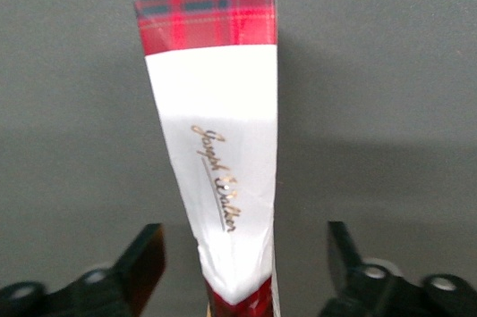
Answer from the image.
How far is the red cookie box at pixel column 214, row 143 from my fingertips, in inches?
3.3 inches.
